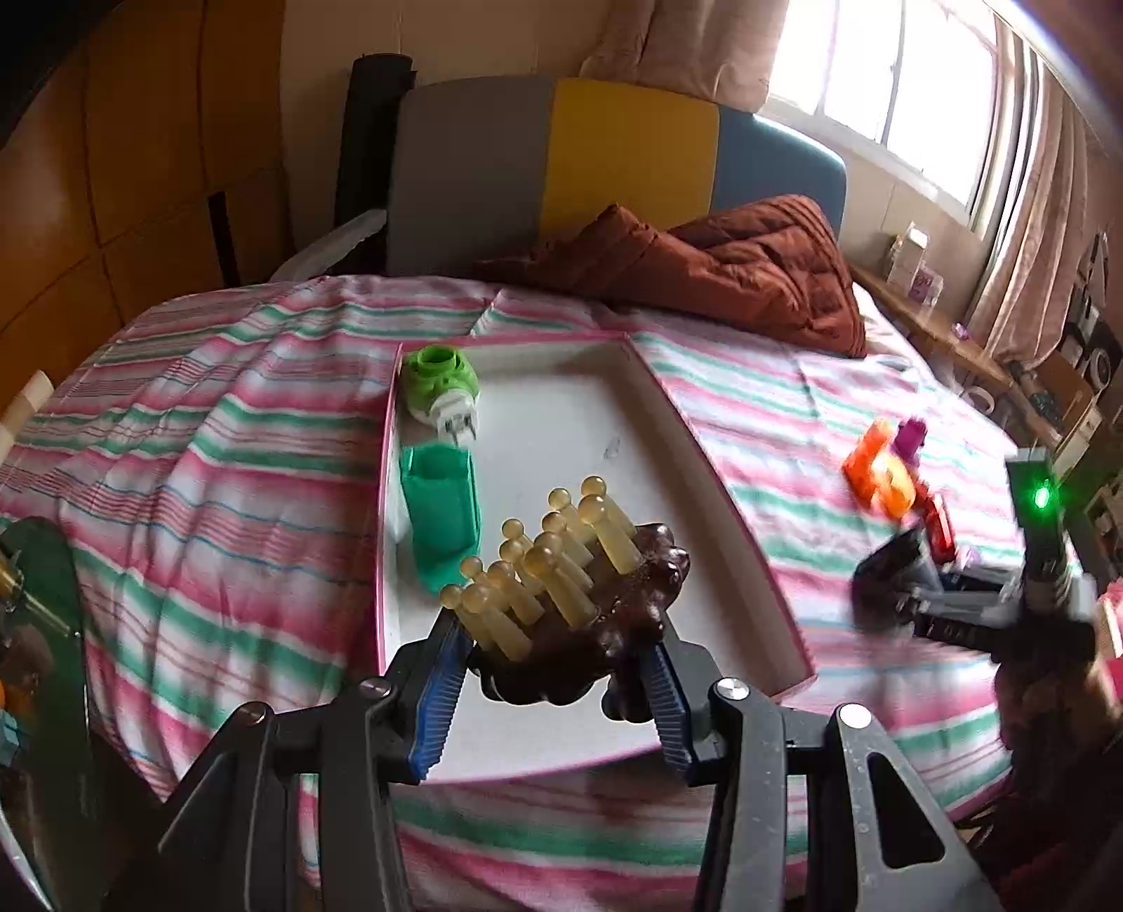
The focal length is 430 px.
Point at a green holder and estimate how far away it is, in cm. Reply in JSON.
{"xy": [439, 473], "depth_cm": 19.5}
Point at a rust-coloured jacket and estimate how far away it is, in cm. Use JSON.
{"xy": [762, 267], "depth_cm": 46.7}
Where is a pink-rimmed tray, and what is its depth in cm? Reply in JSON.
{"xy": [575, 407], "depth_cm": 31.4}
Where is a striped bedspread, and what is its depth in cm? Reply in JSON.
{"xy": [204, 466], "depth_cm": 25.0}
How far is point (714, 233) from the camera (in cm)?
58.0
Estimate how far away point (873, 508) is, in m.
0.29
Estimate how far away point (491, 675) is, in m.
0.09
